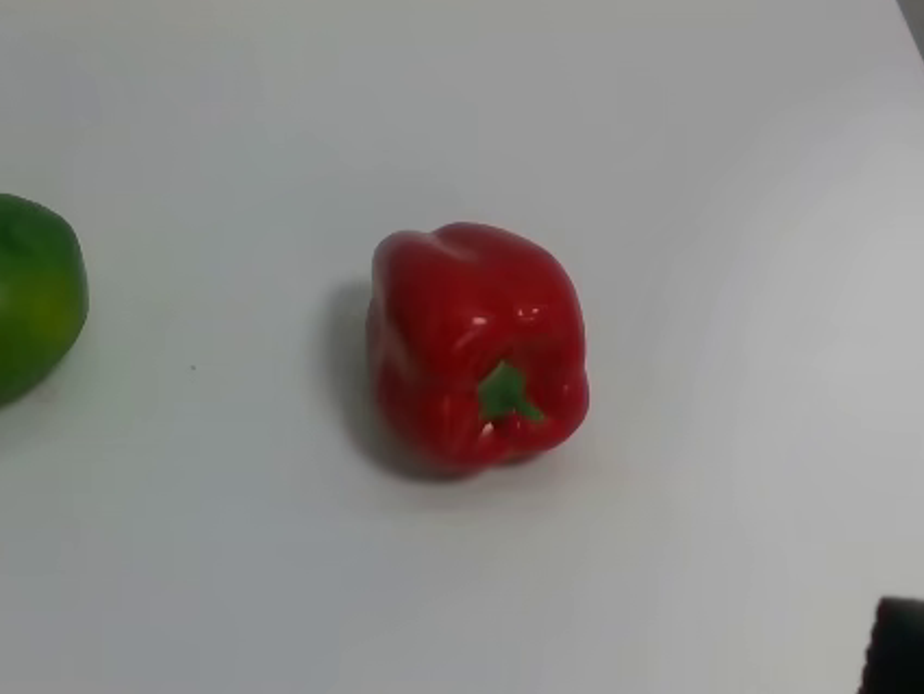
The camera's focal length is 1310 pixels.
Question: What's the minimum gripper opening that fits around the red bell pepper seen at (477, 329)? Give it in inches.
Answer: 2.9 in.

